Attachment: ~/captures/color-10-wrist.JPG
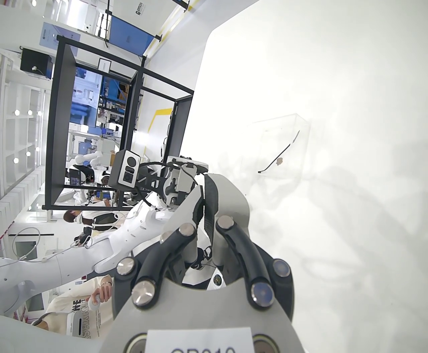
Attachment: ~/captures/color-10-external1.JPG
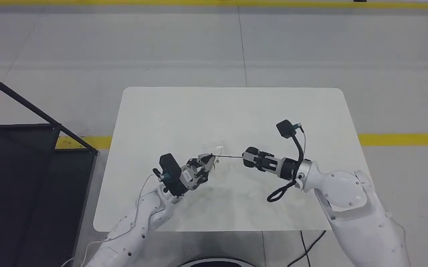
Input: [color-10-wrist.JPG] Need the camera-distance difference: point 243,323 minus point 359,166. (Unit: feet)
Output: -0.5 feet
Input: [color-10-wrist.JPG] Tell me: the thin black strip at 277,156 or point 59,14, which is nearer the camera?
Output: The thin black strip at 277,156
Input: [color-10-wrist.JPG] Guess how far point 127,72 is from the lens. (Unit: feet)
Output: 9.1 feet
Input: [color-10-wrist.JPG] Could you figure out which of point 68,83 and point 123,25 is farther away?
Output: Point 123,25
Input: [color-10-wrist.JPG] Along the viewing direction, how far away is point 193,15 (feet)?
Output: 6.4 feet
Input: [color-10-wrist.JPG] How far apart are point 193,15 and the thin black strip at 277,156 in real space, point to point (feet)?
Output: 8.8 feet
